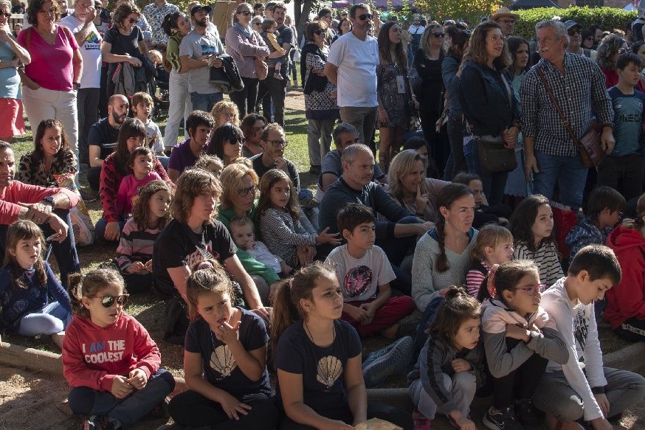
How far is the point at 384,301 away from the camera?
5.83 meters

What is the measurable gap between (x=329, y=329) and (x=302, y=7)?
35521mm

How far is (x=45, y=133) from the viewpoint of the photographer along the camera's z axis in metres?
6.78

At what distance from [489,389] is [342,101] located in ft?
16.2

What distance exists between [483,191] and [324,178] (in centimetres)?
125

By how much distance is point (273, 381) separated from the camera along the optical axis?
16.0ft

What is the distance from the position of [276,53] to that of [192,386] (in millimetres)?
7807

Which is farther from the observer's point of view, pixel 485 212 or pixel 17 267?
pixel 485 212

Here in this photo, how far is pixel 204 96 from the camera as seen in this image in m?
10.3

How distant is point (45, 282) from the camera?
578 centimetres

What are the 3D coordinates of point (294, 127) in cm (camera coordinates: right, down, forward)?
(-40, -127, 1383)

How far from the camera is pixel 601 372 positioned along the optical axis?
198 inches

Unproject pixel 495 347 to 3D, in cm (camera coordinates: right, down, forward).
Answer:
(87, 66, 487)

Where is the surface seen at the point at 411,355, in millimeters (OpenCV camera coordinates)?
(495, 781, 5410)

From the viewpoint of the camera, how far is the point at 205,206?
543cm

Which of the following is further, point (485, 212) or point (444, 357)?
point (485, 212)

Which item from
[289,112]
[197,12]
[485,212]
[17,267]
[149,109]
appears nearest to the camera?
[17,267]

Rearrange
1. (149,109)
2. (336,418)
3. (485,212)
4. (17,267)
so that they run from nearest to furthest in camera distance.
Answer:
1. (336,418)
2. (17,267)
3. (485,212)
4. (149,109)

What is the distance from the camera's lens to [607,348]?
5.89 metres

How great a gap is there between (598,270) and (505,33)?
16.6ft

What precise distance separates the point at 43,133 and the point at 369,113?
379 centimetres

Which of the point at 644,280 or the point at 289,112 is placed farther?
the point at 289,112

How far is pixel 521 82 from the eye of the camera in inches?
298
